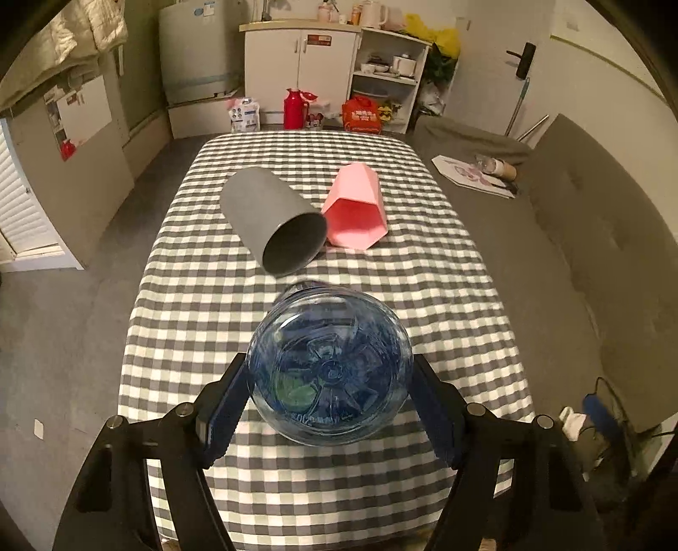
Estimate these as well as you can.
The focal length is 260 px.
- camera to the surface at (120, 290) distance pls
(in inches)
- Roughly 29.9in.
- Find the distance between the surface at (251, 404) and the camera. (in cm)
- About 17.9cm.
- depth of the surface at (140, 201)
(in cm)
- The camera is 103.1cm from the surface at (140, 201).
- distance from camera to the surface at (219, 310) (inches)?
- Around 8.7in.
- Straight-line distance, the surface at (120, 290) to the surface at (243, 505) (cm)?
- Looks like 97.5cm.
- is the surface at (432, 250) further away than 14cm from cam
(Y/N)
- Y
